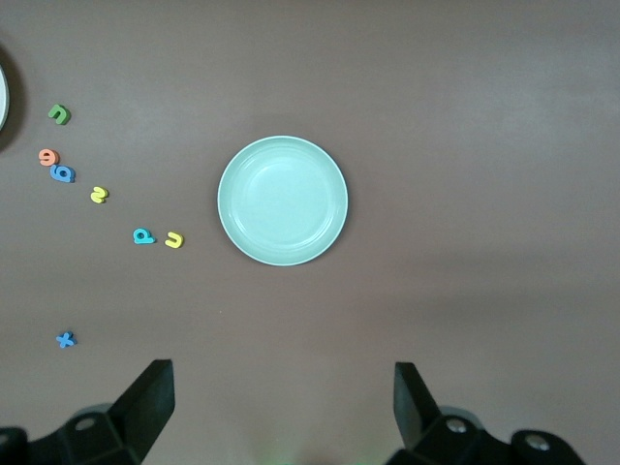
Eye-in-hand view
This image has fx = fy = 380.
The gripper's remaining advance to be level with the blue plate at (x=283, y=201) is 43.6 centimetres.
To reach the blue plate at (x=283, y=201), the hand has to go left.
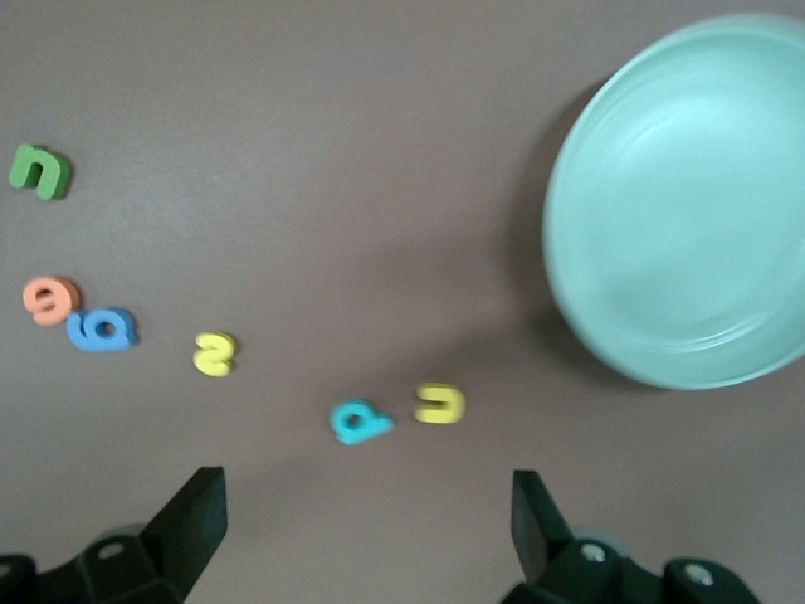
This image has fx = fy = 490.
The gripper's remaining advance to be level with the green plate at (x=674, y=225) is 13.1 centimetres.
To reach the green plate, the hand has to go right.
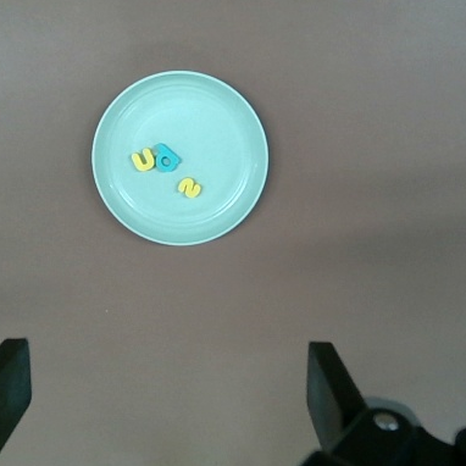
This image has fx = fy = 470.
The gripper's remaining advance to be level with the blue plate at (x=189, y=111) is 38.9 centimetres.
